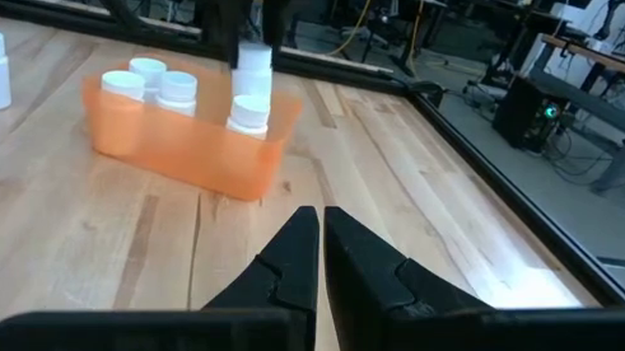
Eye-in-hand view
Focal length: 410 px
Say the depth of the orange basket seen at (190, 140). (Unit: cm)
Around 35 cm.
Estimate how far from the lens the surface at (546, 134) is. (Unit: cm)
323 cm from the camera.
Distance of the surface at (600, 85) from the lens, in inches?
Depth: 140 in.
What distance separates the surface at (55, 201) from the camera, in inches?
Somewhere near 12 in.
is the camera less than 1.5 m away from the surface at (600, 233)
No
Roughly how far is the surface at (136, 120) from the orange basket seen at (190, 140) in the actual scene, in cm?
approx 5 cm
